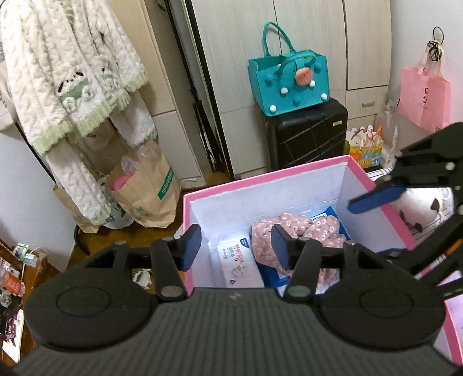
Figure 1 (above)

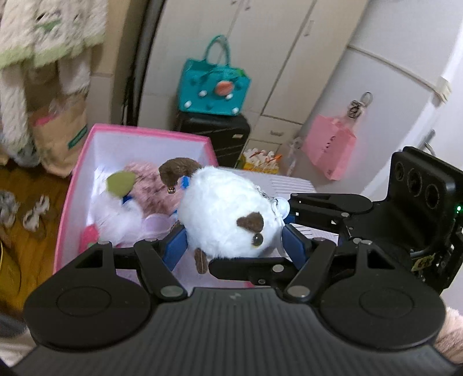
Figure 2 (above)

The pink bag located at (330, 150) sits 106.1 centimeters from the camera.
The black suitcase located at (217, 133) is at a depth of 97.2 centimeters.
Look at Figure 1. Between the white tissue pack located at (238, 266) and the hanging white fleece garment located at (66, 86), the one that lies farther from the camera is the hanging white fleece garment.
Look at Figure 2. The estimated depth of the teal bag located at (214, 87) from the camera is 85.4 centimeters.
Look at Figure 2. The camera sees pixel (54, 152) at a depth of 71.3 centimeters.
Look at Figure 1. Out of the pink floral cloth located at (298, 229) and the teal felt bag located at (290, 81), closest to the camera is the pink floral cloth.
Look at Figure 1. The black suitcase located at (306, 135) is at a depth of 81.2 centimeters.
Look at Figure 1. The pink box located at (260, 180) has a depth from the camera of 23.7 centimeters.
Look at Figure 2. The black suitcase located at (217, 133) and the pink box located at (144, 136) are 65.9 centimeters apart.
